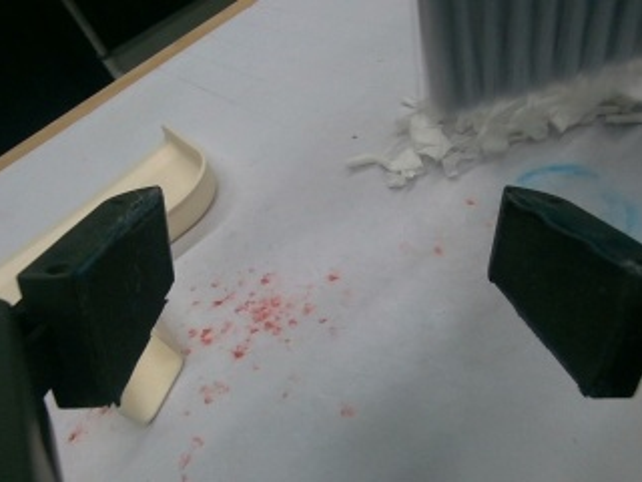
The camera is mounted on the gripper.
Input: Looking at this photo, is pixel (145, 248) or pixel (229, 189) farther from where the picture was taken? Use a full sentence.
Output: Between pixel (229, 189) and pixel (145, 248), the one that lies farther from the camera is pixel (229, 189).
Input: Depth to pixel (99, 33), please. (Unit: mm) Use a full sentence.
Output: In camera coordinates, pixel (99, 33) has a depth of 1450mm.
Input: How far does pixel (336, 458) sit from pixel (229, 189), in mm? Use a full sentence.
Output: Taking depth into account, pixel (229, 189) and pixel (336, 458) are 162mm apart.
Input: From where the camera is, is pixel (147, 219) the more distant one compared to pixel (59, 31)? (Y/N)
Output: N
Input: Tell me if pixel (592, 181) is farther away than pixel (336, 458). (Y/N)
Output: Y
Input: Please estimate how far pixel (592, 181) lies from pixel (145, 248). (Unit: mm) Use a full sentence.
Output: Measured point to point, pixel (592, 181) and pixel (145, 248) are 175mm apart.
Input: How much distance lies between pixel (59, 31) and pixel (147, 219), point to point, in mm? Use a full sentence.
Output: As the crow flies, pixel (59, 31) to pixel (147, 219) is 1707mm.
